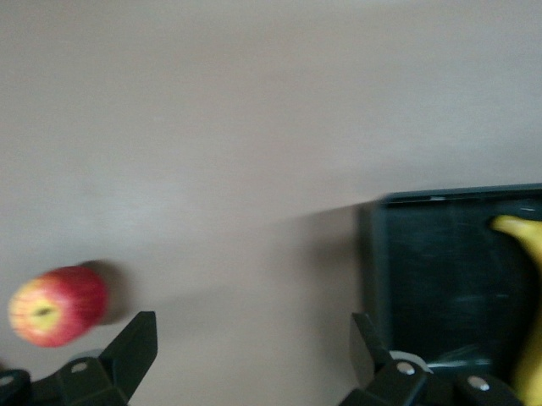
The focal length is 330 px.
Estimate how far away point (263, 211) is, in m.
0.346
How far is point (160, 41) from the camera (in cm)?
34.2
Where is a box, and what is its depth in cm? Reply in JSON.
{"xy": [377, 254], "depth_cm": 34.5}
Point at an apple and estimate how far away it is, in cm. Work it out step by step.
Position in the image: (58, 307)
Edges: (43, 274), (75, 338)
Apparent span = sqrt((75 - 43)**2 + (338 - 274)**2) = 72 px
Real span ~ 6.6 cm
Depth = focal length * real span / apparent span = 330 * 6.6 / 72 = 30.2 cm
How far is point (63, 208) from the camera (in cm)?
34.7
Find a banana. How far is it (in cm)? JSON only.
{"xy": [521, 241], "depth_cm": 32.6}
